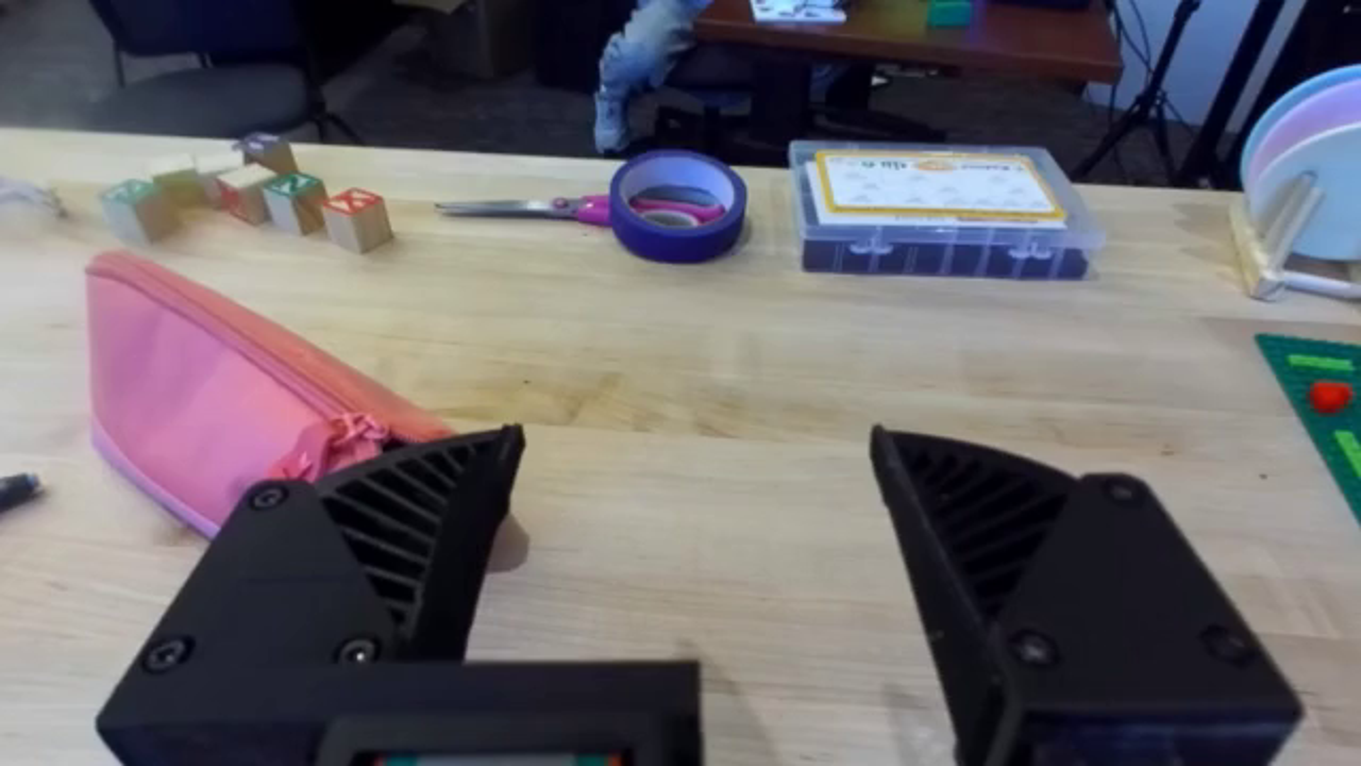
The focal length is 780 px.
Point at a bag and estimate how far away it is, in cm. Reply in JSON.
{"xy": [234, 407], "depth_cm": 30.9}
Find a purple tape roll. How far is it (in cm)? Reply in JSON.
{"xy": [664, 243], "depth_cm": 51.6}
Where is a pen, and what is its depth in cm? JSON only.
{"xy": [22, 486], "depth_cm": 36.1}
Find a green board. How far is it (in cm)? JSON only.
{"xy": [1306, 360], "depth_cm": 45.4}
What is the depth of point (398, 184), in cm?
60.9
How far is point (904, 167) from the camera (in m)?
0.563
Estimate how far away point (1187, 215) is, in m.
0.597
